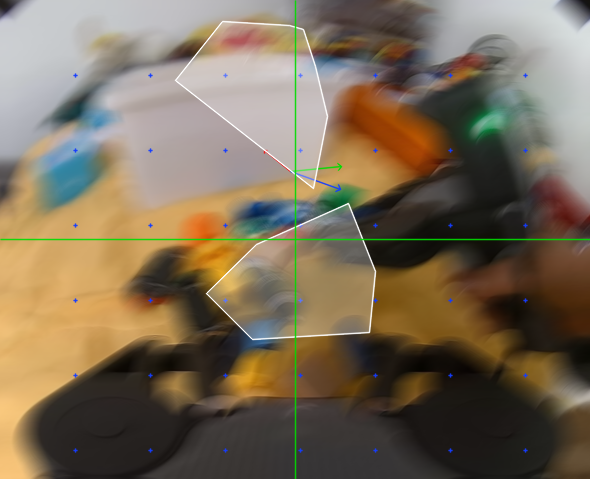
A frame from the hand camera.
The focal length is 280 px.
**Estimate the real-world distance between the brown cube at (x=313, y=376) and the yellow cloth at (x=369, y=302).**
8.9 cm

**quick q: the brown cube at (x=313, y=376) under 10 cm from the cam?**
no

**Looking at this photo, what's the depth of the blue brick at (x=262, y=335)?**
17.7 cm

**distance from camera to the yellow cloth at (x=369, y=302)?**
21.7 cm

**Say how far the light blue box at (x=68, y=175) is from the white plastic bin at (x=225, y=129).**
21.4 cm

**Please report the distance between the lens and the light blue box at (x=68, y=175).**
24.1 cm

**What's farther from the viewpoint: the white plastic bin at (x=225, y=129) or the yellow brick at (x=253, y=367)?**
the white plastic bin

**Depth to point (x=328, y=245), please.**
16.0 cm

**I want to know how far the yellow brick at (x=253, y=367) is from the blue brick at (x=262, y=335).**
2.3 cm

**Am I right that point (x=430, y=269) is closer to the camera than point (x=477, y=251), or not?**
no

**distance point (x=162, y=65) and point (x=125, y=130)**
16.6 cm

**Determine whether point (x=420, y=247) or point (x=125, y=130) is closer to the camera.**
point (x=420, y=247)

